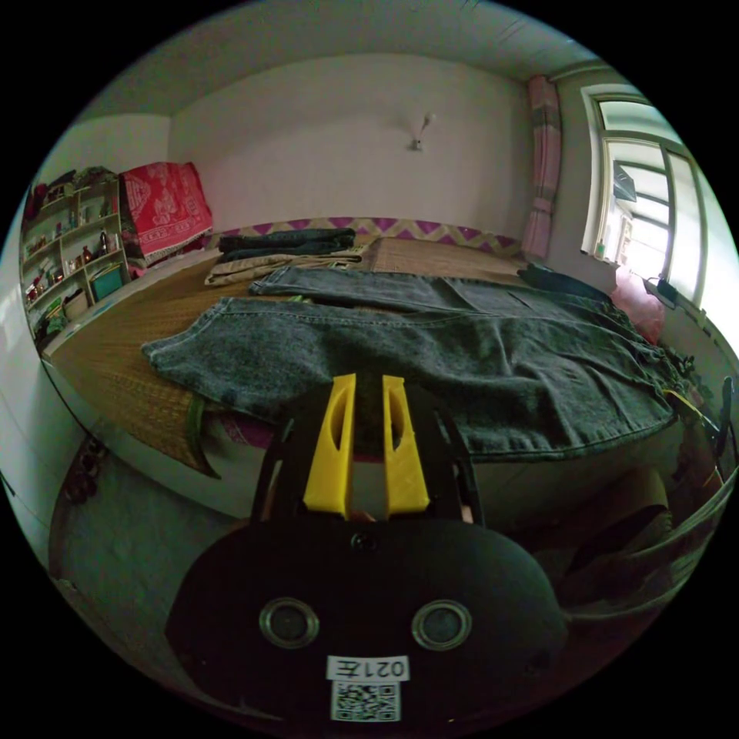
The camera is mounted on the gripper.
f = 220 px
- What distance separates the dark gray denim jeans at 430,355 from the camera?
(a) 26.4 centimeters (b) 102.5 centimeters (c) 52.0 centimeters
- (a)
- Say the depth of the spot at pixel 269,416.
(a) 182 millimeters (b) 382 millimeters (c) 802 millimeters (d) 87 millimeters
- (a)
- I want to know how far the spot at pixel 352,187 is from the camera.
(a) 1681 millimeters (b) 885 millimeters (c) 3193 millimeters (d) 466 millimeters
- (a)
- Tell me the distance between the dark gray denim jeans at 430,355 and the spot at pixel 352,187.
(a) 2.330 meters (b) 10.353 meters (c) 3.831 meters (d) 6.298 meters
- (a)
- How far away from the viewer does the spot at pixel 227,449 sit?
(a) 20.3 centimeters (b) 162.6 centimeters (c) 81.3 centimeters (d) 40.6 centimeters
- (a)
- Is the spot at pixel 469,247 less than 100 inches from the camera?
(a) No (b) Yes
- (b)
